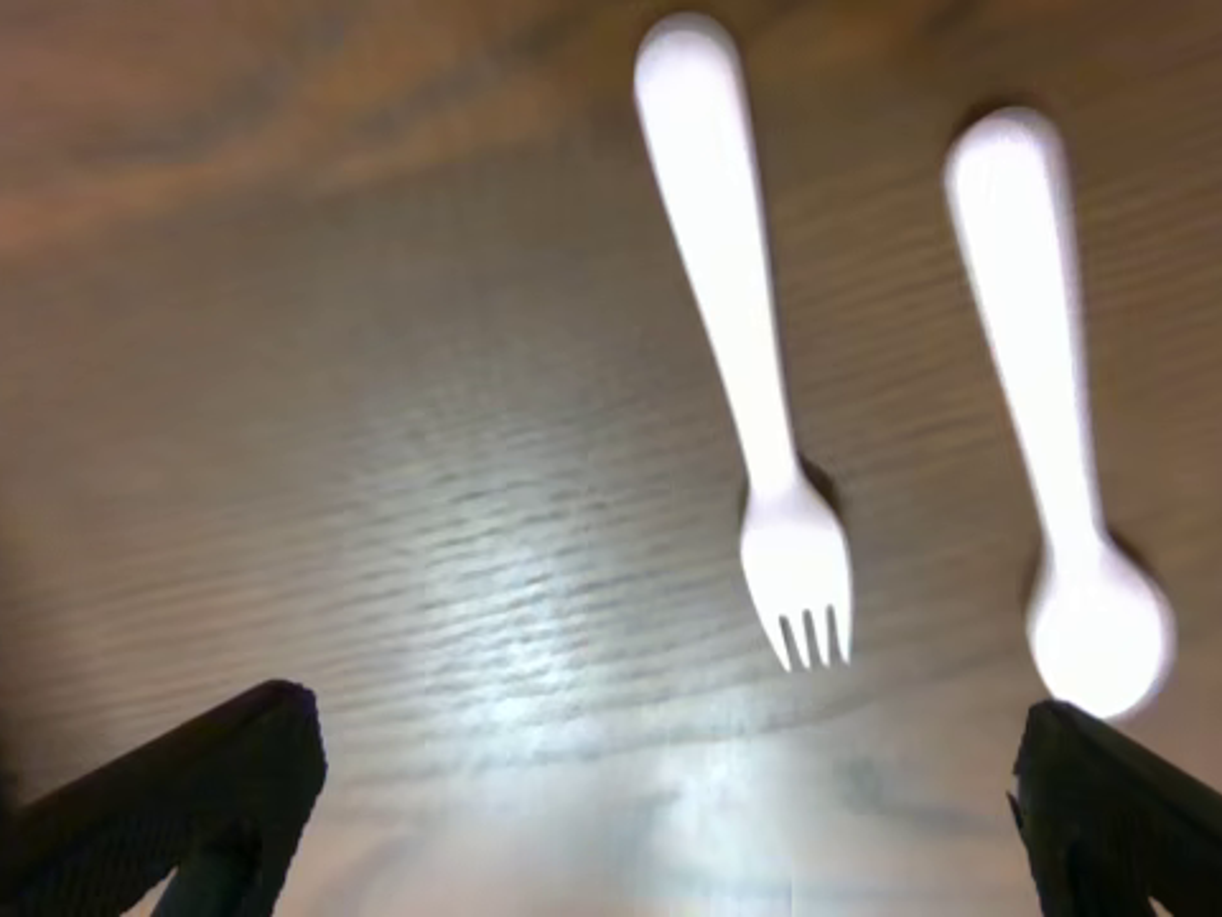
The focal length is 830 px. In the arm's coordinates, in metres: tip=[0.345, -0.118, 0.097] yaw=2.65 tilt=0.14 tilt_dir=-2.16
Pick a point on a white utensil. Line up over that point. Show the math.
White utensil: at (1103, 620)
Spot straight below the gripper: (657, 461)
Offset right in the picture: about 0.115 m
Offset up in the picture: about -0.039 m
Picture right, in the arm's axes = (cos(yaw), sin(yaw)) = (cos(2.65), sin(2.65)) = (-0.882, 0.472)
Picture up, in the arm's axes = (-sin(yaw), cos(yaw)) = (-0.472, -0.882)
Move = offset right * picture right + offset up * picture up = 0.115 * (-0.882, 0.472) + (-0.039) * (-0.472, -0.882) = (-0.083, 0.089) m
New position = tip + move = (0.345, -0.118) + (-0.083, 0.089) = (0.262, -0.029) m
Distance to move = sqrt((-0.083)^2 + 0.089^2) = 0.122 m
Lined up before the move (within 0.02 m)? 0.122 >= 0.02, so no
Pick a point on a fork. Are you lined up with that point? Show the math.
Fork: at (688, 75)
Spot straight below the gripper: (657, 461)
Offset right in the picture: about 0.006 m
Offset up in the picture: about 0.088 m
Picture right, in the arm's axes = (cos(yaw), sin(yaw)) = (cos(2.65), sin(2.65)) = (-0.882, 0.472)
Picture up, in the arm's axes = (-sin(yaw), cos(yaw)) = (-0.472, -0.882)
Move = offset right * picture right + offset up * picture up = 0.006 * (-0.882, 0.472) + 0.088 * (-0.472, -0.882) = (-0.047, -0.075) m
New position = tip + move = (0.345, -0.118) + (-0.047, -0.075) = (0.298, -0.193) m
Distance to move = sqrt((-0.047)^2 + (-0.075)^2) = 0.089 m
Lined up (within 0.02 m)? 0.089 >= 0.02, so no
